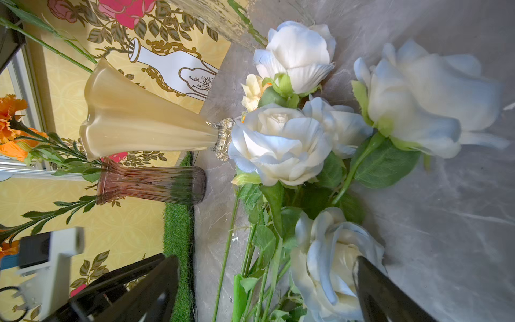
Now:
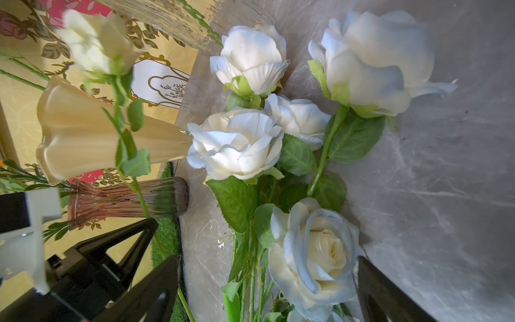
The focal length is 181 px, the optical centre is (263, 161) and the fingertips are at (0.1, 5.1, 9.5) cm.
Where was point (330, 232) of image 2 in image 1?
[355, 247]
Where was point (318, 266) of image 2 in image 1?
[340, 279]
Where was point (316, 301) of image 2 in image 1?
[334, 313]
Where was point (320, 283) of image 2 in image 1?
[338, 295]
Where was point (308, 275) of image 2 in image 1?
[330, 286]
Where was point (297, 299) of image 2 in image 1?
[315, 306]
